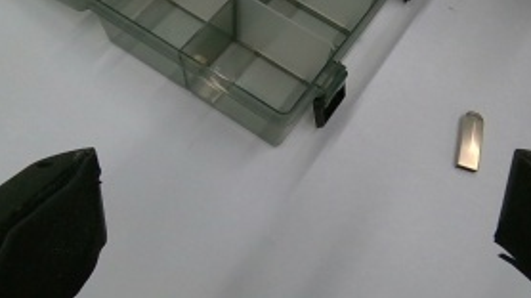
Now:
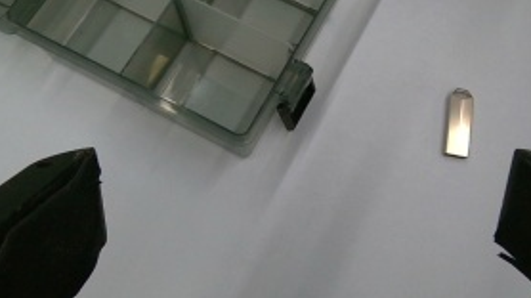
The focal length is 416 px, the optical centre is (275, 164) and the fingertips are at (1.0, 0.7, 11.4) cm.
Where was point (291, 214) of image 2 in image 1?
[313, 203]
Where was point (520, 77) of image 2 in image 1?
[525, 108]
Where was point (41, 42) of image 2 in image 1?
[110, 17]
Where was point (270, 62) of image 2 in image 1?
[308, 65]
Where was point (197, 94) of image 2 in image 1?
[242, 80]
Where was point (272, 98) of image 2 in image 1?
[311, 90]
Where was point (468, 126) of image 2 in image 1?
[478, 144]
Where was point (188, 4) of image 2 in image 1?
[244, 3]
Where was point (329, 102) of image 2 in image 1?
[355, 109]
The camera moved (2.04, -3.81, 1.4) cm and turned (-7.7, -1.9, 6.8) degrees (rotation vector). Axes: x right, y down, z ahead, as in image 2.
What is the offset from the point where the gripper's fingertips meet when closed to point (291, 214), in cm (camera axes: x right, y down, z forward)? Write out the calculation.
Same point in image 1: (313, 203)
Lens distortion: small
Corrected for the turn = (313, 203) rotated by (7.7, 1.9, -6.8) degrees = (328, 142)
Parallax in y = 142 − 214 = -72 px
Pixels from centre = 142 − 164 = -22 px
Depth = (focal length × move down − pixels from centre × move ahead) ÷ parallax = (416 × (-3.81) − (-22) × 1.4) ÷ (-72) = (-1584.96 − (-30.8)) ÷ (-72) = -1554.16 ÷ (-72) = 21.6 cm
Right of the camera = (x − centre x) × depth ÷ focal length = (291 − 275) × 21.6 ÷ 416 = 0.8 cm
Down from the camera = (y − centre y) × depth ÷ focal length = (214 − 164) × 21.6 ÷ 416 = 2.6 cm
From the fingertips = (right, down, depth) − fingertips = (0.8, 2.6, 21.6) − (1.0, 0.7, 11.4) = (-0.2, 1.9, 10.2) cm
Would closing now pinch that exact spot? no
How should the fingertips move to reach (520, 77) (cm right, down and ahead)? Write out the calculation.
Same point in image 1: (525, 108)
Lens distortion: small
Corrected for the turn = (525, 108) rotated by (7.7, 1.9, -6.8) degrees = (541, 16)
Parallax in y = 16 − 77 = -61 px
Pixels from centre = 16 − 164 = -148 px
Depth = (focal length × move down − pixels from centre × move ahead) ÷ parallax = (416 × (-3.81) − (-148) × 1.4) ÷ (-61) = (-1584.96 − (-207.2)) ÷ (-61) = -1377.76 ÷ (-61) = 22.6 cm
Right of the camera ≈ 13.5 cm
Down from the camera ≈ -4.8 cm
From the fingertips = (right, down, depth) − fingertips = (13.5, -4.8, 22.6) − (1.0, 0.7, 11.4) = (12.5, -5.5, 11.2) cm
Would closing now pinch that exact spot? no
